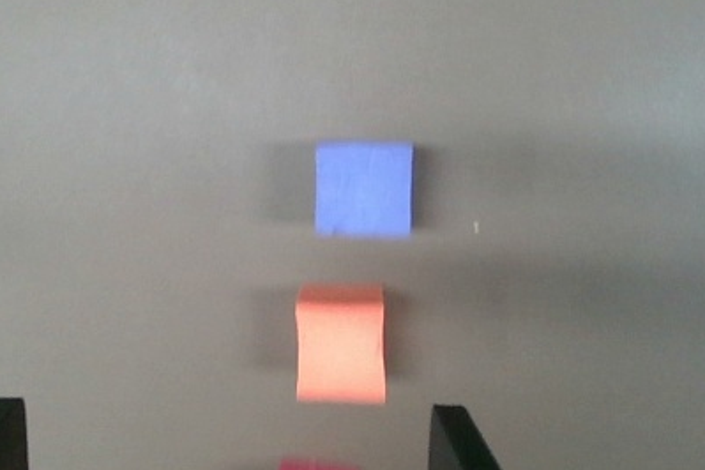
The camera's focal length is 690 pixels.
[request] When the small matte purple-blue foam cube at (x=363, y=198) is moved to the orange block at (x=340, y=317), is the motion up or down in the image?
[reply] down
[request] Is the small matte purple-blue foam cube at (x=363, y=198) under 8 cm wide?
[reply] Yes
